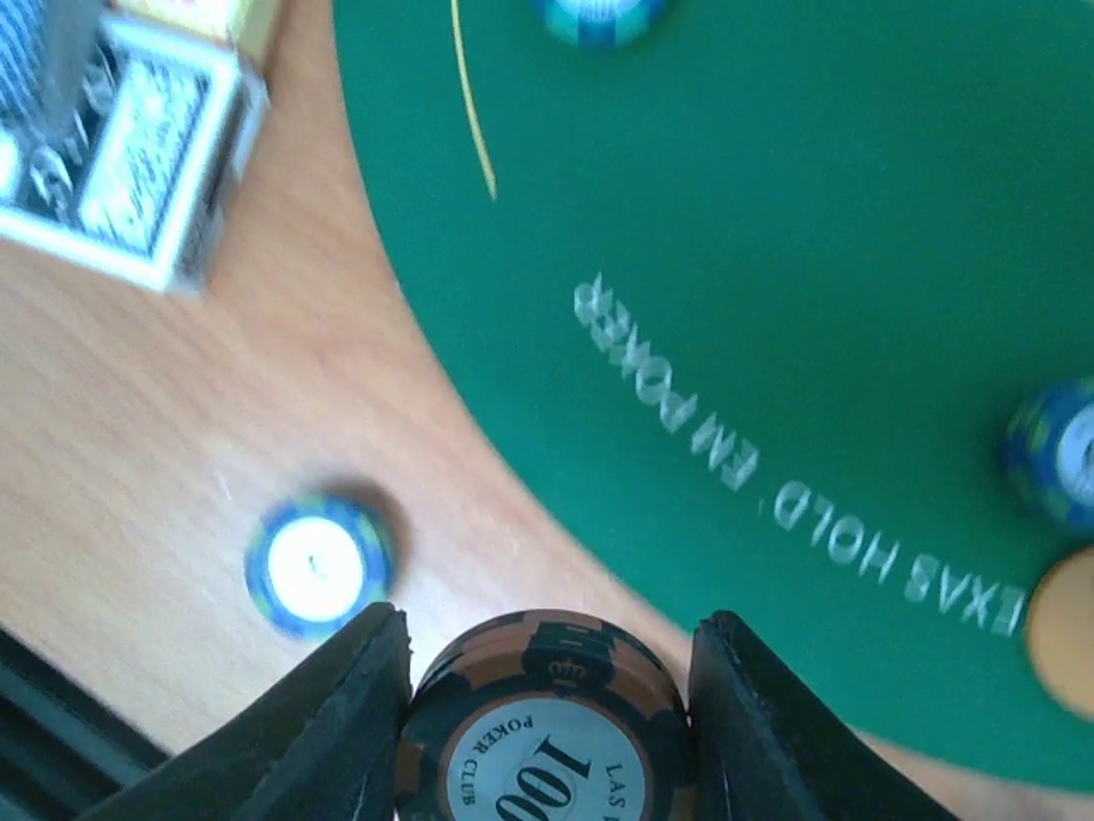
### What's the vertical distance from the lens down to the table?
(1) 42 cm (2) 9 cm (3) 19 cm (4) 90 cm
(3) 19 cm

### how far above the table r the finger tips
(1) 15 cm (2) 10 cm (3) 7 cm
(2) 10 cm

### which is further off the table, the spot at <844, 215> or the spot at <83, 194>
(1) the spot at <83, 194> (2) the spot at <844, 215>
(1) the spot at <83, 194>

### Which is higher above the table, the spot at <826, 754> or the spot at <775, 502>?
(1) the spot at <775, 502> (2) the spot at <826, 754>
(2) the spot at <826, 754>

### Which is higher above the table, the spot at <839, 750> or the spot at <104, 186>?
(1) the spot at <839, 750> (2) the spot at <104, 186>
(1) the spot at <839, 750>

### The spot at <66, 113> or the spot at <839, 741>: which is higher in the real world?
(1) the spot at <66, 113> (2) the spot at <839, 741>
(2) the spot at <839, 741>

